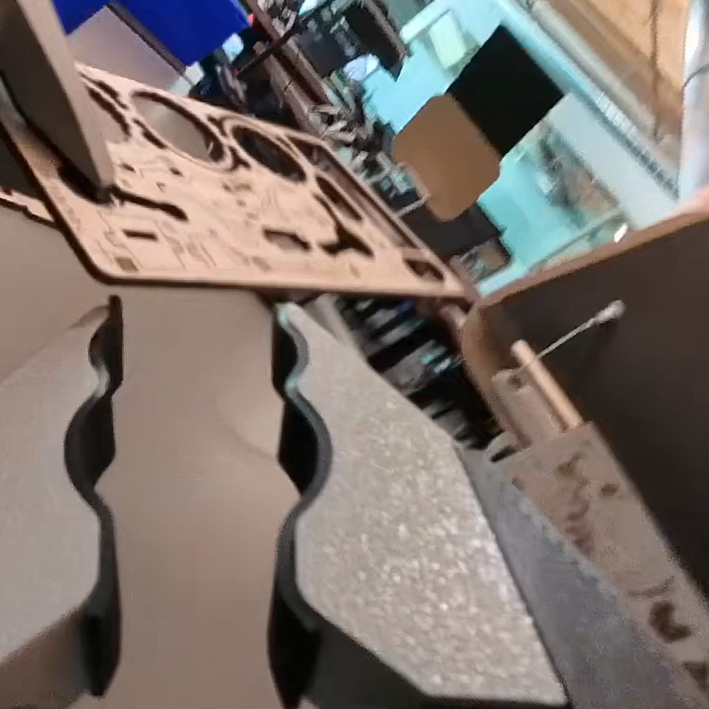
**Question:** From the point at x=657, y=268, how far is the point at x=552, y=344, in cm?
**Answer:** roughly 10.7 cm

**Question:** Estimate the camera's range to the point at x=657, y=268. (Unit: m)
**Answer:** roughly 0.543 m

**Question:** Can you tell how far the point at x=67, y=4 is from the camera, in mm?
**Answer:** roughly 487 mm

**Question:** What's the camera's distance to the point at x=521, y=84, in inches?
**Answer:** roughly 76.0 in

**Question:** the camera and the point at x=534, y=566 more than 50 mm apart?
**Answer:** yes

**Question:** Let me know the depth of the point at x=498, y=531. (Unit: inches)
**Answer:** roughly 3.4 in

